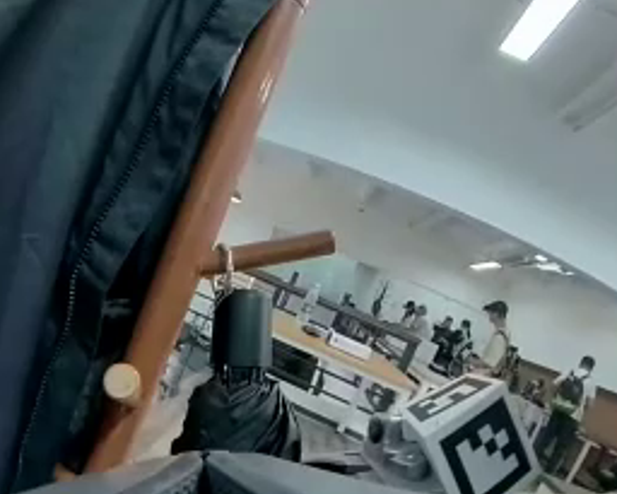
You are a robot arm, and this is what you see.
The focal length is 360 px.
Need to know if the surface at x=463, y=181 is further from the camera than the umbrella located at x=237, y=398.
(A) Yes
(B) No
(A)

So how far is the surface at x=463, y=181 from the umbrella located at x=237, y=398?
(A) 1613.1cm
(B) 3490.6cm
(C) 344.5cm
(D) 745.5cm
(C)

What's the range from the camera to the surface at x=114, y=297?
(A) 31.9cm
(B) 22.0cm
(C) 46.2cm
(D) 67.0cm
(B)

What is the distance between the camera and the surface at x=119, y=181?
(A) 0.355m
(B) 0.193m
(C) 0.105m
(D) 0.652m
(B)

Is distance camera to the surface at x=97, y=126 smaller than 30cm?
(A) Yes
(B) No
(A)

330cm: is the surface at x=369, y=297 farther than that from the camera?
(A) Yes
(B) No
(A)

